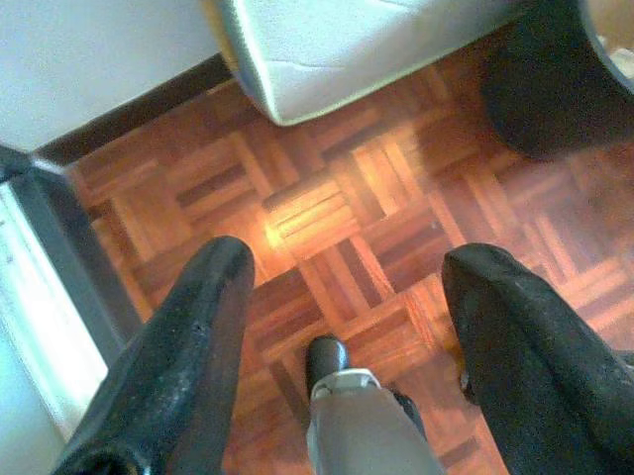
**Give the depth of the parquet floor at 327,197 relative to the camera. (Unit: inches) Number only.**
26.9

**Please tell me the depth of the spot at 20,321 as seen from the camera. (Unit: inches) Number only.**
21.5

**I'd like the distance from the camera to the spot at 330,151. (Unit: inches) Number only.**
27.1

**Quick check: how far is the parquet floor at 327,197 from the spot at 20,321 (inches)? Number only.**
18.9

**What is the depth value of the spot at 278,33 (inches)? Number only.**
16.1

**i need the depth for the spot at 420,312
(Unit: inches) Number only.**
26.6

